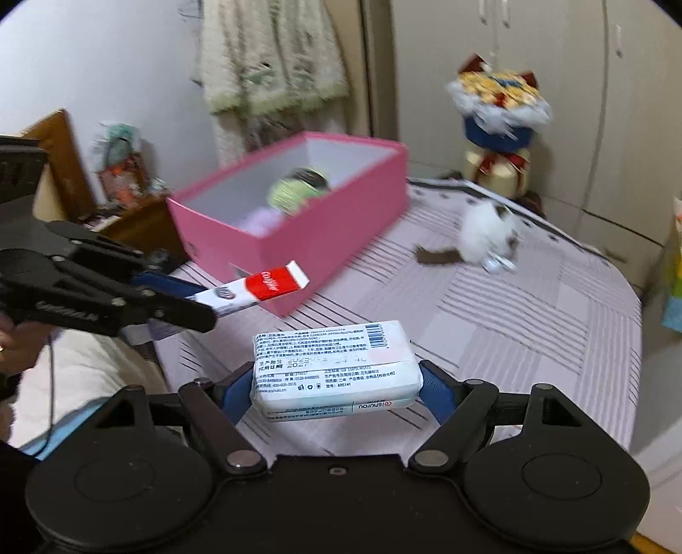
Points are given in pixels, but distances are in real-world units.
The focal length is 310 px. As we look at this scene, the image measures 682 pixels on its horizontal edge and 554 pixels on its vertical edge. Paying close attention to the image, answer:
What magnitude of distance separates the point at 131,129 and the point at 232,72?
646 millimetres

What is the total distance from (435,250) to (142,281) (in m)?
0.36

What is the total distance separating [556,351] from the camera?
0.914 ft

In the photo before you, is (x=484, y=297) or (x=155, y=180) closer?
(x=484, y=297)

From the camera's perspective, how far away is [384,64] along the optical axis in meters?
1.04

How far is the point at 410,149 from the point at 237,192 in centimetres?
83.2

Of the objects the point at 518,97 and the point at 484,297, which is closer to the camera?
the point at 484,297

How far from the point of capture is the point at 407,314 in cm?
33.9

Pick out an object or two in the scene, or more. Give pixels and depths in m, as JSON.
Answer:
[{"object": "white tissue pack", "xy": [335, 370], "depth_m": 0.129}]

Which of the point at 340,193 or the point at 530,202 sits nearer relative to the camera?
the point at 340,193

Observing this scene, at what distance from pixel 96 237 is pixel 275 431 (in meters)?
0.21

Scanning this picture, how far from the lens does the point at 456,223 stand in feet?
1.51

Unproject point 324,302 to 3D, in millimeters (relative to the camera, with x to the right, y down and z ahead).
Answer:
(-14, 7, 363)

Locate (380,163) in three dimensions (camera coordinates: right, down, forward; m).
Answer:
(0.055, -0.169, 0.378)

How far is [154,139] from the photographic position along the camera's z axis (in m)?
1.25

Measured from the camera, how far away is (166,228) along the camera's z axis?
3.864 feet

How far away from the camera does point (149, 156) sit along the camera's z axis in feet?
4.18

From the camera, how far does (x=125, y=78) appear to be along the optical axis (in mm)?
966
